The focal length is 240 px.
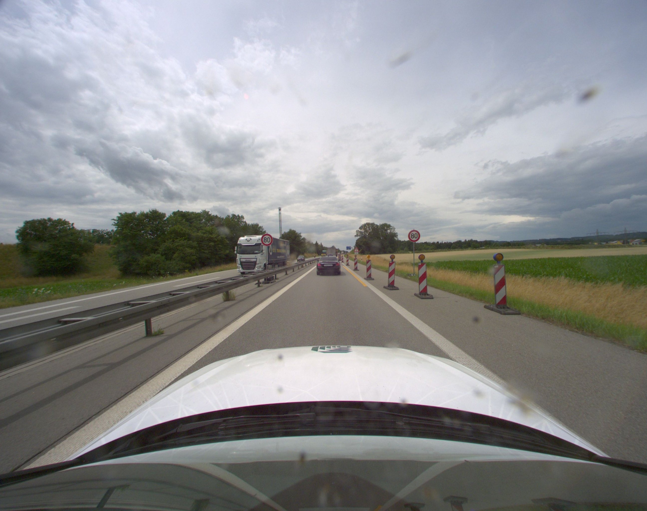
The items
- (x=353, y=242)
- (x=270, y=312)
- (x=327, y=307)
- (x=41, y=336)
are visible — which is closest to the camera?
(x=41, y=336)

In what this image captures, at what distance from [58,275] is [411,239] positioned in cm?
7244

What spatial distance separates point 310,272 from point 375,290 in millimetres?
12007

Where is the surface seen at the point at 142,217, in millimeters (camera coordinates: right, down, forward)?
(-42361, -8119, 55275)

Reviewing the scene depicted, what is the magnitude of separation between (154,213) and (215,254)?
16.5 meters

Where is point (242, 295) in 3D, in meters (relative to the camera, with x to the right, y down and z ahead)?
(-3.64, 1.74, 10.30)

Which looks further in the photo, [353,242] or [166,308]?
[353,242]

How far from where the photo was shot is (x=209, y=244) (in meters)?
59.3

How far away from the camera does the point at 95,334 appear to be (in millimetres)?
3629

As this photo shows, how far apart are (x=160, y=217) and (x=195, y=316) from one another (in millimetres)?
64394

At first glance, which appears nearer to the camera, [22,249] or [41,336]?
[41,336]

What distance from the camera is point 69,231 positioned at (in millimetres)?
55010

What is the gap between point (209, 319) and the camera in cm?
613

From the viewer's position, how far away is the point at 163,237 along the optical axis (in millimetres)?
63417

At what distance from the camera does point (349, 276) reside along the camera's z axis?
17102 millimetres

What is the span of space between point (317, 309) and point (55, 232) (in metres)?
76.9

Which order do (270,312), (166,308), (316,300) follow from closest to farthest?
(166,308)
(270,312)
(316,300)

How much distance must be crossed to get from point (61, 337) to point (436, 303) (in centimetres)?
795

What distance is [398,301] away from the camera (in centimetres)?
766

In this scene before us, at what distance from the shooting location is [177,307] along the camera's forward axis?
5642 millimetres

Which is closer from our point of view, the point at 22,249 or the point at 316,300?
the point at 316,300

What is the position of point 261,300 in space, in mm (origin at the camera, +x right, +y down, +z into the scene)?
(-2306, 1565, 8359)

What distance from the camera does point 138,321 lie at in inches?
177
